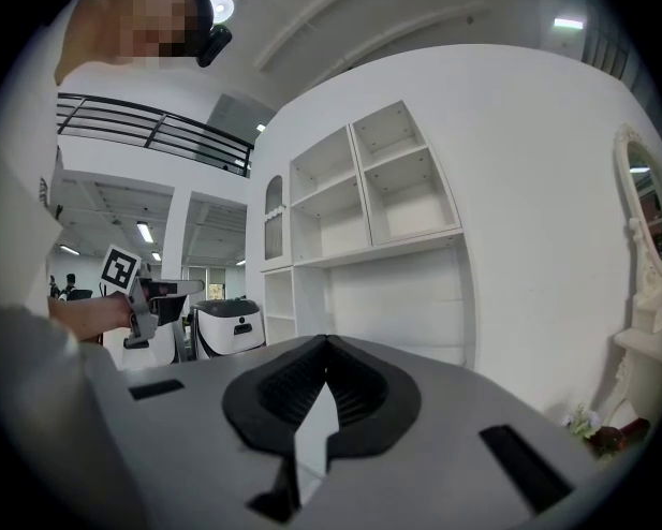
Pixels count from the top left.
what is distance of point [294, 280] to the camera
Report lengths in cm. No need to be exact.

76

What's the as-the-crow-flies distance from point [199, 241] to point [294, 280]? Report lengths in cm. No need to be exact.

413

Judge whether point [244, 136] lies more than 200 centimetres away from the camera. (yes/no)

Yes.

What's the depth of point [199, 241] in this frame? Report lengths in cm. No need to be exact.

336

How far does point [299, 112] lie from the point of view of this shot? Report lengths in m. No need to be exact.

1.37

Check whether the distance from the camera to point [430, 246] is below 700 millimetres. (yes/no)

Yes.

